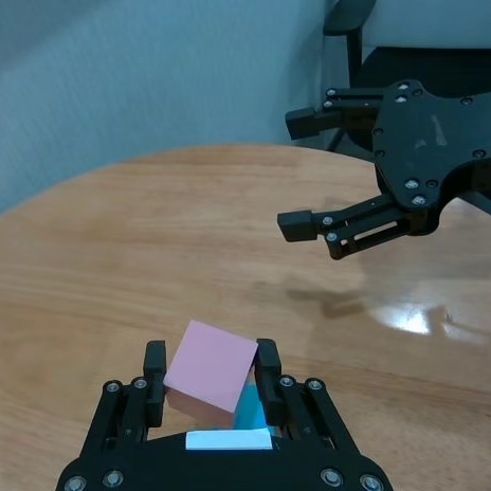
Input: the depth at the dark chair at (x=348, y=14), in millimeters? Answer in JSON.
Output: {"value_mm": 970}
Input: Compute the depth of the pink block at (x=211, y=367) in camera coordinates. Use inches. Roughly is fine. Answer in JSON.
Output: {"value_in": 6}
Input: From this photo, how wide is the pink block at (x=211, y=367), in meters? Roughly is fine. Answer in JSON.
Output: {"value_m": 0.03}
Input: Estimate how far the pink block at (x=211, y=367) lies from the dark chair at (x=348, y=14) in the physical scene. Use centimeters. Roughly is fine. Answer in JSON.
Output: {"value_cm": 107}
